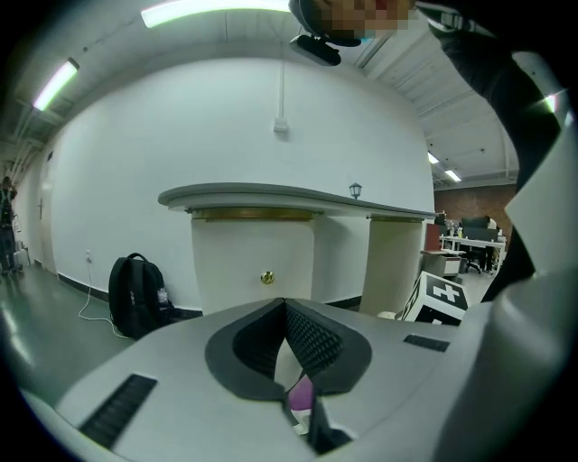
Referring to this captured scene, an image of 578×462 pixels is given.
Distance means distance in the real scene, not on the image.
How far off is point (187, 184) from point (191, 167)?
0.109 metres

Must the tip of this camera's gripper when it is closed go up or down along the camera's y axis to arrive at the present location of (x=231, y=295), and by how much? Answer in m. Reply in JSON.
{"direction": "down", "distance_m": 0.086}

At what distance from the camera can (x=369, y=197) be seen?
935 mm

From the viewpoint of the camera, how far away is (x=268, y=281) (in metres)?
0.259

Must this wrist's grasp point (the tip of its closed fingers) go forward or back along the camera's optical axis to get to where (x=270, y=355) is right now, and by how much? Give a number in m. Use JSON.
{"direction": "back", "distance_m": 0.027}

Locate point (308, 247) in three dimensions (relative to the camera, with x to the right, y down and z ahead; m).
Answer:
(0.057, 0.044, 0.343)

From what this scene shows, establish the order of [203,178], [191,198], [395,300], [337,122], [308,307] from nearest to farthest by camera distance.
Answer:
1. [308,307]
2. [191,198]
3. [395,300]
4. [203,178]
5. [337,122]

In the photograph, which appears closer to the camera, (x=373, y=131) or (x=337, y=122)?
(x=337, y=122)

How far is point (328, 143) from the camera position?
841mm

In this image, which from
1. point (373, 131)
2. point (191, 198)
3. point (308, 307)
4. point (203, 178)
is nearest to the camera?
point (308, 307)

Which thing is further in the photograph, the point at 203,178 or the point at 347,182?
the point at 347,182

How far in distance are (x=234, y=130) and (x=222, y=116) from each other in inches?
5.75

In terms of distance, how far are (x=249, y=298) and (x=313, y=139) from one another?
38.70 inches

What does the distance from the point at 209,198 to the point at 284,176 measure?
685mm

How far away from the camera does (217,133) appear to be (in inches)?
27.55

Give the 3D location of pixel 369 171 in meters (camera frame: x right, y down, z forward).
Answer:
(0.658, -0.460, 0.921)

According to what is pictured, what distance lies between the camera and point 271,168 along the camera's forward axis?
0.786 m

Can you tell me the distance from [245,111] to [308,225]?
0.931m

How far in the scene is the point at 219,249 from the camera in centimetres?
25.7

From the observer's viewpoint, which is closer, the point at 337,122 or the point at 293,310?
the point at 293,310

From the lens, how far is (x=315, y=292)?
2.939 ft

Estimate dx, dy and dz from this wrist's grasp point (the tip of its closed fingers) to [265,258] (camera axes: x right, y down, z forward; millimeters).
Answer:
(-49, 3, 155)

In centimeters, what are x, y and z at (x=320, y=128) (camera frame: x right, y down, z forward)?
(24.4, -72.6, 82.1)

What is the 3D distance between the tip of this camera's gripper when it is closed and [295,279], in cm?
21.0

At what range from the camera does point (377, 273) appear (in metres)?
0.604

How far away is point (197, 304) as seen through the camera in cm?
74.5

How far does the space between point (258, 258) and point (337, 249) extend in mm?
765
